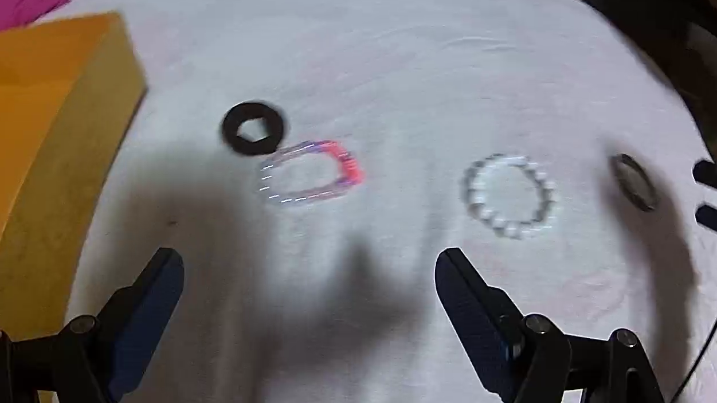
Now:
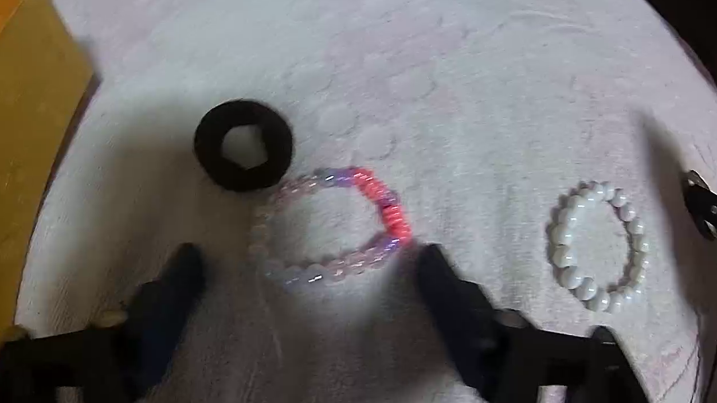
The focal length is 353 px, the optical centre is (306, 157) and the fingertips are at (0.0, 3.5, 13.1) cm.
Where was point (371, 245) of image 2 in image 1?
[335, 184]
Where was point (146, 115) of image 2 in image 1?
[185, 111]
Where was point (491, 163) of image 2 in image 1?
[422, 139]
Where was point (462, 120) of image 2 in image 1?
[402, 113]
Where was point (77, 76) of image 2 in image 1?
[137, 84]
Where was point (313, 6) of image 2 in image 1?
[301, 40]
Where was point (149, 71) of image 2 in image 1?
[184, 83]
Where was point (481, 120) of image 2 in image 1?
[417, 112]
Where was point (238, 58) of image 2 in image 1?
[249, 76]
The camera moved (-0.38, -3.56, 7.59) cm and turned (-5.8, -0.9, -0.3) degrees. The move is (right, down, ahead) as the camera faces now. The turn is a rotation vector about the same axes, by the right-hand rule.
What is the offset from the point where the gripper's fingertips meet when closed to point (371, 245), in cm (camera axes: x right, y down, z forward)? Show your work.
In image 1: (335, 184)
Lens distortion: small
With the camera's turn undone = (335, 184) rotated by (5.8, 0.9, 0.3) degrees = (340, 148)
Disparity in y = 148 - 245 = -97 px
Pixels from centre = 148 - 157 = -9 px
Depth = (focal length * move down - pixels from centre * move ahead) / disparity = (353 * (-3.56) - (-9) * 7.59) / (-97) = (-1256.68 - (-68.31)) / (-97) = -1188.37 / (-97) = 12.3 cm
Right of the camera ≈ 2.4 cm
Down from the camera ≈ 3.2 cm
Offset = (right, down, depth) - fingertips = (2.4, 3.2, 12.3) - (0.0, 3.5, 13.1) = (2.4, -0.3, -0.8) cm
Between the fingers? maybe
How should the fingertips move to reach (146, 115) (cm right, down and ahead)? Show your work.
In image 1: (185, 111)
Lens distortion: too large to triangulate
Depth ≈ 15.3 cm
Right of the camera ≈ -7.5 cm
Down from the camera ≈ -2.0 cm
Offset = (right, down, depth) - fingertips = (-7.5, -2.0, 15.3) - (0.0, 3.5, 13.1) = (-7.5, -5.5, 2.2) cm
Between the fingers? no
